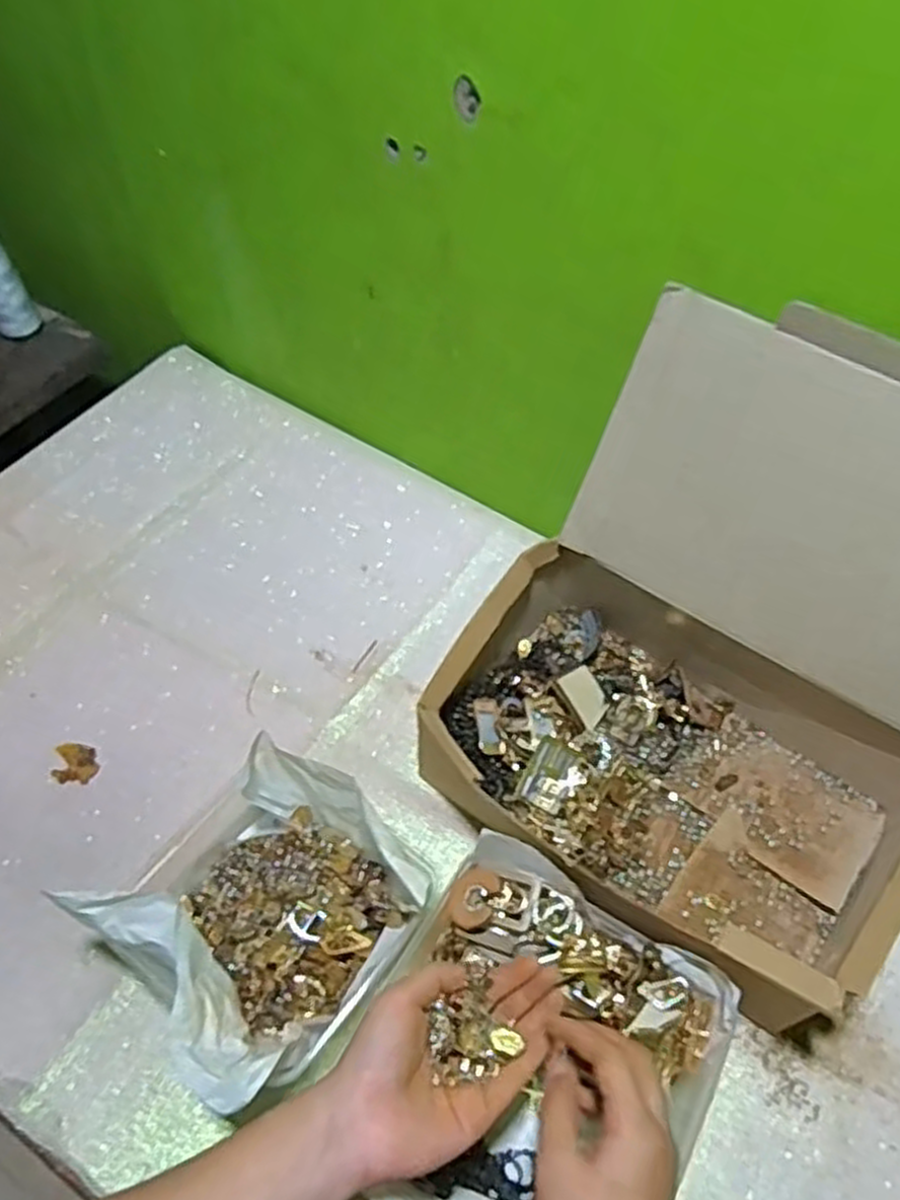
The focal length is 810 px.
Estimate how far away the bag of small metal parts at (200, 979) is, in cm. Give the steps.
Edges: (175, 1066), (428, 870)
Actual span ≈ 20.9 cm
Span in pixels = √((428 − 175)² + (1066 − 870)²) = 320 px
Distance = focal length × actual span ÷ span in pixels = 810 × 20.9 ÷ 320 = 52.9 cm
